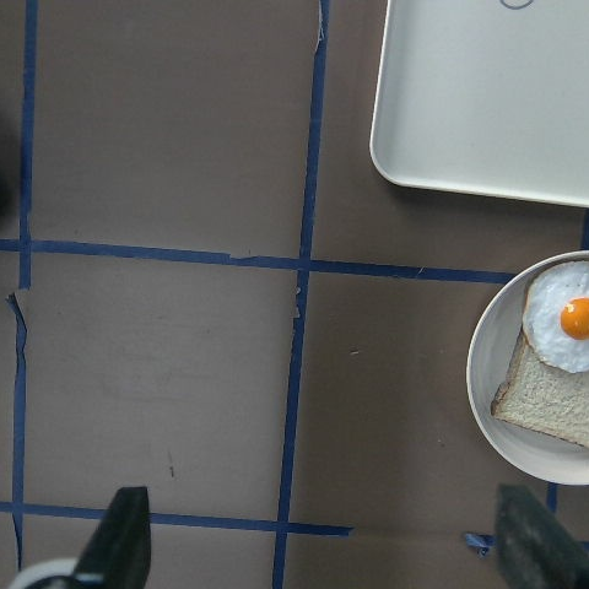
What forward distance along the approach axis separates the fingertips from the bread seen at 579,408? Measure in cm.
The bread seen at 579,408 is 31.8cm ahead.
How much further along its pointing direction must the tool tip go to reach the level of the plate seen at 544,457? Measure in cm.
Still 32.0cm.
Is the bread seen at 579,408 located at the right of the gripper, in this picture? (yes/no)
Yes.
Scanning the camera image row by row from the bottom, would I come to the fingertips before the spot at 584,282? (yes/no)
Yes.
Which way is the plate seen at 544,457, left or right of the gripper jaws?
Confirmed: right.
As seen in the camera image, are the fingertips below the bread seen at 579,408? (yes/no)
Yes.
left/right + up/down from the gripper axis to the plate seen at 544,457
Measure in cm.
It's 21.8cm right and 11.7cm down in the gripper's frame.
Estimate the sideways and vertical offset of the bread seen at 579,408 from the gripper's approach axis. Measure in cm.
Move 24.5cm right and 7.3cm down.
